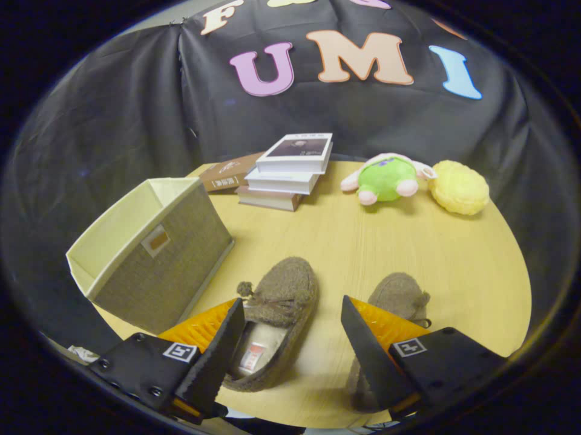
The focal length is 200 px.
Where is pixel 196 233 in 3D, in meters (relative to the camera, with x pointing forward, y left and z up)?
(0.305, 0.156, -0.029)

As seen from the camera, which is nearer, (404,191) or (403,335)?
(403,335)

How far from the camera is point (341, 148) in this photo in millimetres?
748

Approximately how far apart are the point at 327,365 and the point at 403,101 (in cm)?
84.3

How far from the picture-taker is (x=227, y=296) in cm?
30.1

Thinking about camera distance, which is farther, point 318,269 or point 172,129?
point 172,129

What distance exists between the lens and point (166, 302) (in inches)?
9.46

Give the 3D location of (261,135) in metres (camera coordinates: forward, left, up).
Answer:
(0.858, 0.139, 0.444)

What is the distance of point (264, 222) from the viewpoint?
0.447m

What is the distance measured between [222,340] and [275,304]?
0.139m

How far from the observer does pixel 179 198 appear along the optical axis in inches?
10.27

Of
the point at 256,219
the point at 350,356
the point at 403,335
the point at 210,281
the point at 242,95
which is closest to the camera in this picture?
the point at 403,335

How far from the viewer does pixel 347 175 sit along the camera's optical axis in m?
0.569

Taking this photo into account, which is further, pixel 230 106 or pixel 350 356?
pixel 230 106

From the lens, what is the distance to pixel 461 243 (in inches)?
11.74

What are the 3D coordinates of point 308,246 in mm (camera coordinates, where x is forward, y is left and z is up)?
(372, -34, -64)

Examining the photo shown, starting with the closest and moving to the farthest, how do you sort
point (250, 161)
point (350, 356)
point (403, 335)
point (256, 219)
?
point (403, 335), point (350, 356), point (256, 219), point (250, 161)

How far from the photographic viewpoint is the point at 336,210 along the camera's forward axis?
1.450ft

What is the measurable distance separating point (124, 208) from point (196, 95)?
83.7 cm

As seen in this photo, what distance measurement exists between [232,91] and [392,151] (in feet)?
2.533

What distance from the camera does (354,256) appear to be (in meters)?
0.336

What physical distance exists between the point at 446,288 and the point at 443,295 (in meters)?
0.017

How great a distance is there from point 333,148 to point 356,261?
1.987ft
